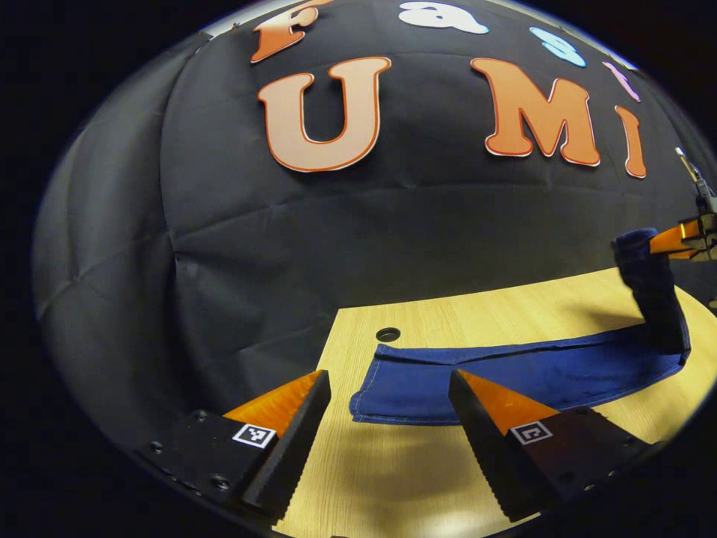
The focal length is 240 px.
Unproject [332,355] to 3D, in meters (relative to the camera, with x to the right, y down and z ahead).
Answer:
(-0.063, 0.221, 0.509)

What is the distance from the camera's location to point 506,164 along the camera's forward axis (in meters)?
0.42

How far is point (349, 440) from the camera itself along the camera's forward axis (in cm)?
27.2

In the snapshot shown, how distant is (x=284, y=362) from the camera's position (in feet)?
2.22

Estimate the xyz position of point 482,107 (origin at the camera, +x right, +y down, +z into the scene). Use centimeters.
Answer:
(25.4, -40.6, 35.4)

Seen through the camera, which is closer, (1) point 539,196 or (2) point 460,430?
(2) point 460,430

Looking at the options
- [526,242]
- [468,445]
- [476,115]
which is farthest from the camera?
[526,242]

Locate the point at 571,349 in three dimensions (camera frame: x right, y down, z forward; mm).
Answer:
(417, 183, 306)

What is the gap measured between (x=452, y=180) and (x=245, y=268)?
578mm

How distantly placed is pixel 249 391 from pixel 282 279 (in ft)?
1.43

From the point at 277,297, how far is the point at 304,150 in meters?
0.45

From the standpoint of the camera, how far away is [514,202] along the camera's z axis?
466 mm

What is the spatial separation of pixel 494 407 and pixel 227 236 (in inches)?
25.75

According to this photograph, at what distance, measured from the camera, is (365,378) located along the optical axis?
401mm

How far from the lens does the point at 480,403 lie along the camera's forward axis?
0.293 feet

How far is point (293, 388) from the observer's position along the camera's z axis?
4.63 inches

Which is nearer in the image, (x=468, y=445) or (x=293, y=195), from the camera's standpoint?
(x=468, y=445)

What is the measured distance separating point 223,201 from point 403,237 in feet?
1.56

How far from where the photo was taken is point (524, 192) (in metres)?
0.45

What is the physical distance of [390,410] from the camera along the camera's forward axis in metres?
0.31

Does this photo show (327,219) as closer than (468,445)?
No

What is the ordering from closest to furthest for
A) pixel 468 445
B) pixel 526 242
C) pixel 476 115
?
pixel 468 445 < pixel 476 115 < pixel 526 242

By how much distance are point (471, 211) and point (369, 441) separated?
56.5 cm
